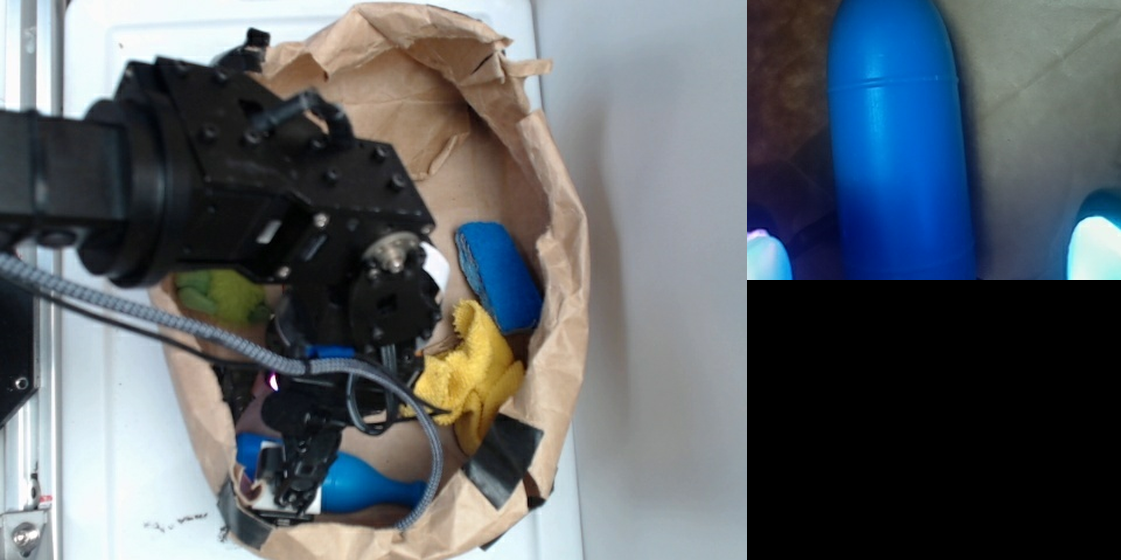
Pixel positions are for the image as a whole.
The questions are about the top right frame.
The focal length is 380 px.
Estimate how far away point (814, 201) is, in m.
0.115
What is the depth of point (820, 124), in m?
0.113
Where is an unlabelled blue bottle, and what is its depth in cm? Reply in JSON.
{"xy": [898, 136], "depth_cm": 8.7}
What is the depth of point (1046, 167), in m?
0.095
